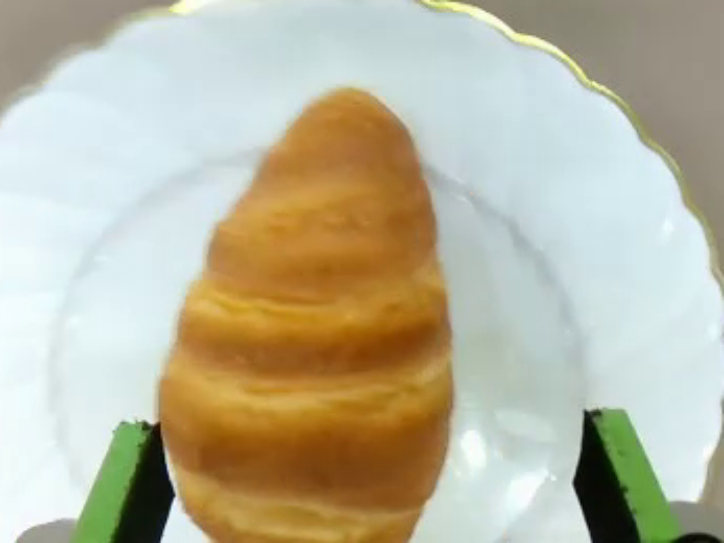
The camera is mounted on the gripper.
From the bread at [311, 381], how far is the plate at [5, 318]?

Going straight from the bread at [311, 381] to the plate at [5, 318] covers 9.2 centimetres.

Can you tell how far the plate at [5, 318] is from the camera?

In this image, the depth of the plate at [5, 318] is roughly 18.6 centimetres.

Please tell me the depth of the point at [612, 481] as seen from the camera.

The scene depth at the point at [612, 481] is 11.6 centimetres.

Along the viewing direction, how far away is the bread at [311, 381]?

The bread at [311, 381] appears at a camera distance of 15.2 centimetres.

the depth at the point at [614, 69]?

The estimated depth of the point at [614, 69] from the camera is 17.6 centimetres.

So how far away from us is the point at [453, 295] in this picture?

The distance between the lens and the point at [453, 295] is 18.6 centimetres.

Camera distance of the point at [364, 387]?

The camera is separated from the point at [364, 387] by 15.4 centimetres.

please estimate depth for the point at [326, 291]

In this image, the depth of the point at [326, 291] is roughly 15.4 centimetres.

